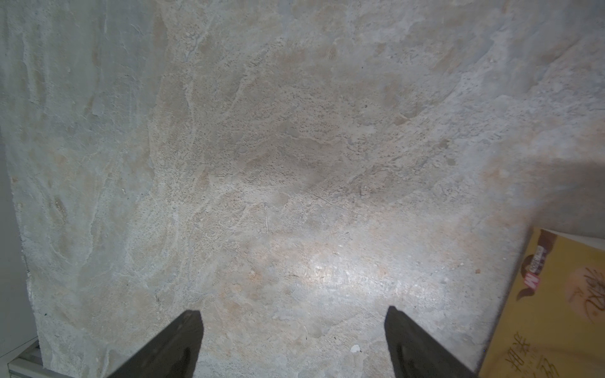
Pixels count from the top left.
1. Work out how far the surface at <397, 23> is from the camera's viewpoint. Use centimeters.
Its depth is about 14.3 centimeters.
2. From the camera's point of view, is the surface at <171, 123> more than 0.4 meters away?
no
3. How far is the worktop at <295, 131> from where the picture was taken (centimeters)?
Its depth is about 16.9 centimeters.
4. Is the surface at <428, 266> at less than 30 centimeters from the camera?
yes
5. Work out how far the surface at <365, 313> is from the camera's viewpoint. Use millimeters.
Approximately 180 millimeters.
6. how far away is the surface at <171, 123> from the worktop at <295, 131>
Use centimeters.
~11.5 centimeters
